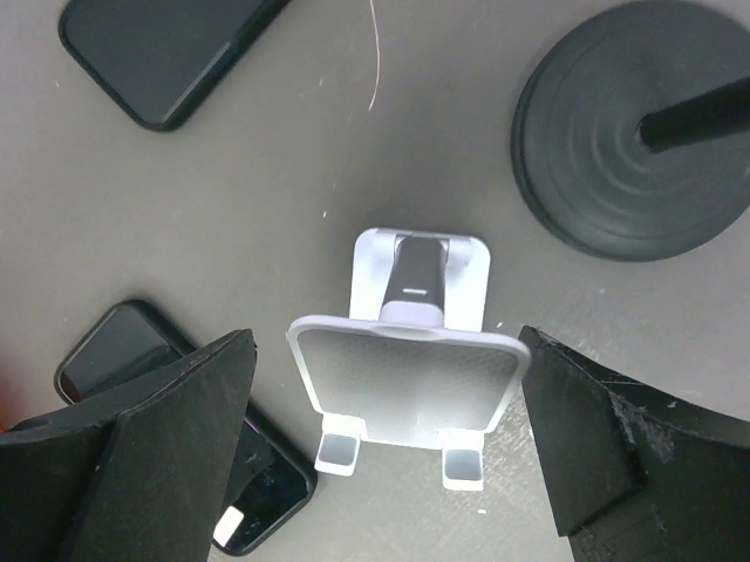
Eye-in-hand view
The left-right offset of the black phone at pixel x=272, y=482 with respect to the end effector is 61 millimeters left.
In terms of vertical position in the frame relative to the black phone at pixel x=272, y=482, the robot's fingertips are further up.
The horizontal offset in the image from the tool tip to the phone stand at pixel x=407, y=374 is 7 millimeters right.
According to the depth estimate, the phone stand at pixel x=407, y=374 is 133 millimeters from the camera.
